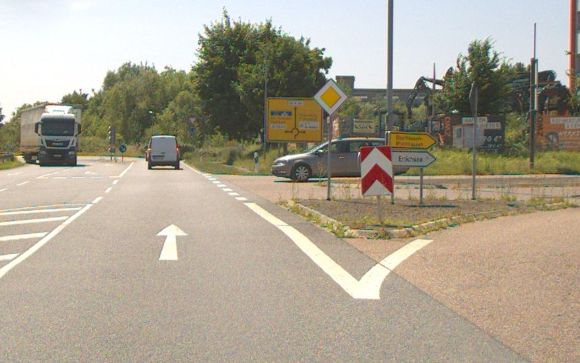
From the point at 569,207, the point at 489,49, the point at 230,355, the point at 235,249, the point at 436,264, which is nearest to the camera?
the point at 230,355

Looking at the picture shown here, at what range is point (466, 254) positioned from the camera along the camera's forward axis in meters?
14.7

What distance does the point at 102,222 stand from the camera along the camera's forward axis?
19.4 meters

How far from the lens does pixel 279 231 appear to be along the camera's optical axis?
1751 centimetres

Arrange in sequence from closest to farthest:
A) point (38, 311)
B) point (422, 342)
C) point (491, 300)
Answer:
point (422, 342), point (38, 311), point (491, 300)

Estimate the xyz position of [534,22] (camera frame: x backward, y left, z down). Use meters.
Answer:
(-56.72, -12.70, -7.89)

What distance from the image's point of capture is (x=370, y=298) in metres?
10.6

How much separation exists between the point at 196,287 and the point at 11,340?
122 inches

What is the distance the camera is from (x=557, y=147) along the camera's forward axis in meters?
53.1

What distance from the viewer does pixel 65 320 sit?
363 inches

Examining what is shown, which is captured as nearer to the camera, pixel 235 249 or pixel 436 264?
pixel 436 264

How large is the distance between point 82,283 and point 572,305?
504 cm

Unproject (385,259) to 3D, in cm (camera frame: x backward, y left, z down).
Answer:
(-1390, -122, 94)

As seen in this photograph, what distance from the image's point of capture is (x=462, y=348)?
8.28 m

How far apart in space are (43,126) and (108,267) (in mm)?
58957

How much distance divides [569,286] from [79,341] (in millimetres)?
5743

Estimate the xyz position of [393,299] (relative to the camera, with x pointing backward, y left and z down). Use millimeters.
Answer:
(-10602, -1009, 1090)

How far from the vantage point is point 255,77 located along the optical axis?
70.7 meters

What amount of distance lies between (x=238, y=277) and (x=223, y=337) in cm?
346

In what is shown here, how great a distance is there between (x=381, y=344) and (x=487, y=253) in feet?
22.1

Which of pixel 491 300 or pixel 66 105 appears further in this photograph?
pixel 66 105

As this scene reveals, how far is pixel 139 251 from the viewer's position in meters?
14.7

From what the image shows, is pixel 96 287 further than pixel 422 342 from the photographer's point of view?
Yes
